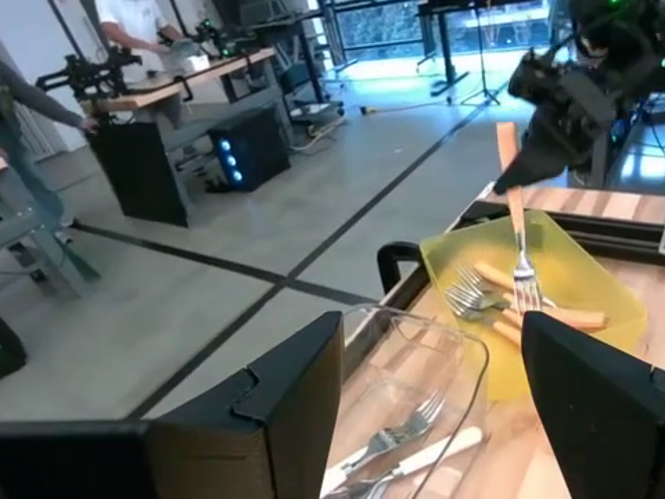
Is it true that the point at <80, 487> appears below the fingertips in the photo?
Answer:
yes
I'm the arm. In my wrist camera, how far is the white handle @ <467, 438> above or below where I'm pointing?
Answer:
0.266 m down
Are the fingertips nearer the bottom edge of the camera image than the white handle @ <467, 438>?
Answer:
no
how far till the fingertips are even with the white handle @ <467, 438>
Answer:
0.256 m
